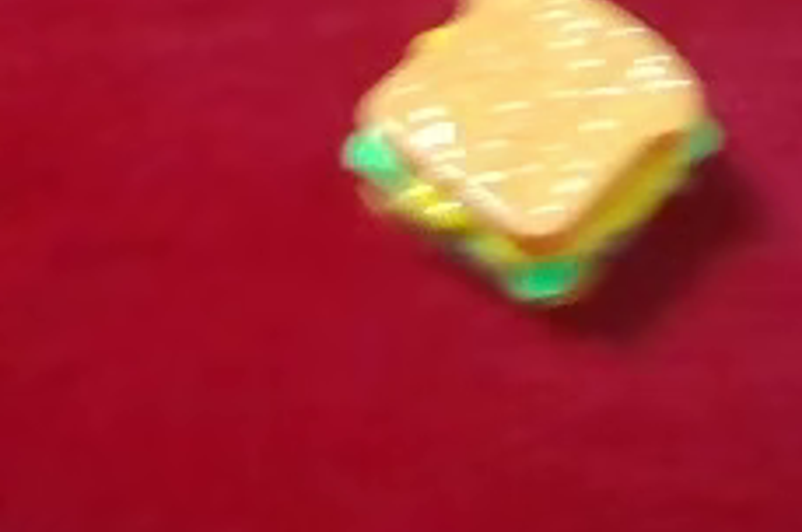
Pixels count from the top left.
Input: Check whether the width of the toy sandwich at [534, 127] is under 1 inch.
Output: No.
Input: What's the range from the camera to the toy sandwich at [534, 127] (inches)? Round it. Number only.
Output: 16
